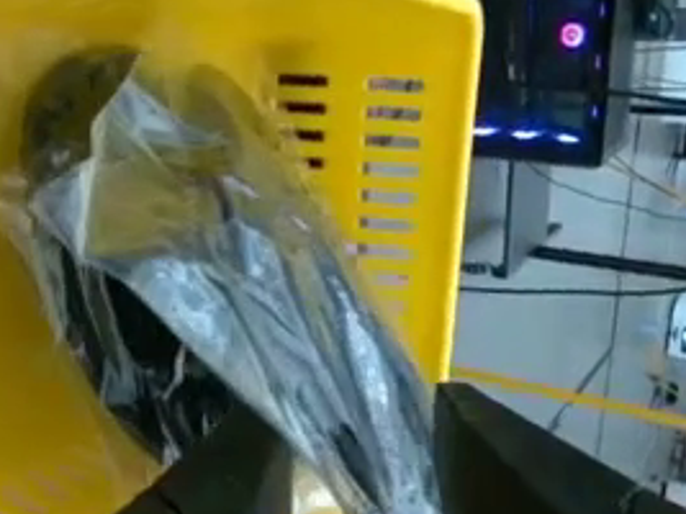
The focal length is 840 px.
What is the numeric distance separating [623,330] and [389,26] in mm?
4925

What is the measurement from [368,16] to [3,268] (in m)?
0.10

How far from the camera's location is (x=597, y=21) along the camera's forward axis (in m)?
2.07

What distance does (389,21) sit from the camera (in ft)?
0.64

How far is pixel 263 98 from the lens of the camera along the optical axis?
22.0 centimetres

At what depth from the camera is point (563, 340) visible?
3.97 metres

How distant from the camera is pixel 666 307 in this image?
538.7cm

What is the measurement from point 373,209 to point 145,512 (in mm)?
156

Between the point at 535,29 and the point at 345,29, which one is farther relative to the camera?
the point at 535,29

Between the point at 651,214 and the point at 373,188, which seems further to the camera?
the point at 651,214

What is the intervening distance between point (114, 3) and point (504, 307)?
3.08 meters

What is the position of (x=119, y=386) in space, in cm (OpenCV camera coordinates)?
(-3.6, 2.1, 13.2)

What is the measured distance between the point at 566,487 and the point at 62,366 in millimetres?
127

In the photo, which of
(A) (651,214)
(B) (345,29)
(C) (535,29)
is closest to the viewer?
(B) (345,29)

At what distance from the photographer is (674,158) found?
14.361 feet

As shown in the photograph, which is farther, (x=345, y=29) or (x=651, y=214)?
(x=651, y=214)

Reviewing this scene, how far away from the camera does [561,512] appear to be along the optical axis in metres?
0.07

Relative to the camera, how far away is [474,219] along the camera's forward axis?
2738 mm

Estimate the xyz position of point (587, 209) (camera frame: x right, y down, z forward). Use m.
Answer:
(0.981, -0.190, 3.458)

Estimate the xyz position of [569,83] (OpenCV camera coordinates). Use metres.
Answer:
(0.561, -0.433, 2.139)

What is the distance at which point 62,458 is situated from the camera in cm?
17.6

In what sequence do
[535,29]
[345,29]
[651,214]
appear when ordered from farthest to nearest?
1. [651,214]
2. [535,29]
3. [345,29]

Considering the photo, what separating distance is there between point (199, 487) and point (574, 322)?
13.639 feet
